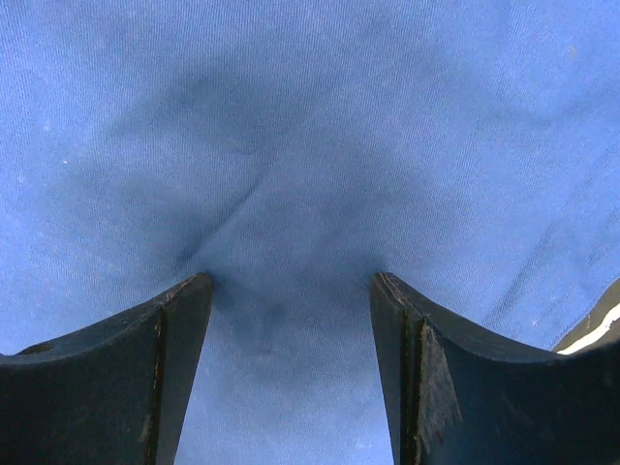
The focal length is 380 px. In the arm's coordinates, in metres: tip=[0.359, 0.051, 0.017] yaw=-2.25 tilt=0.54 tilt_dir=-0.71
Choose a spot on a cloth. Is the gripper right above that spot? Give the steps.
Cloth: pixel (292, 149)
Where the gripper would land: (290, 279)
Gap right in the image ≈ 0.001 m
Gap up in the image ≈ 0.050 m
Image right, in the arm's axes = (cos(yaw), sin(yaw)) = (cos(-2.25), sin(-2.25)) = (-0.628, -0.778)
Image up, in the arm's axes = (-sin(yaw), cos(yaw)) = (0.778, -0.628)
Move = gap right × image right + gap up × image up = 0.001 × (-0.628, -0.778) + 0.050 × (0.778, -0.628) = (0.038, -0.032) m
Target = tip + move = (0.359, 0.051) + (0.038, -0.032) = (0.397, 0.019) m
Length of the move = √(0.038² + (-0.032)²) = 0.050 m
Lined up (within 0.02 m)? 0.050 ≥ 0.02, so no
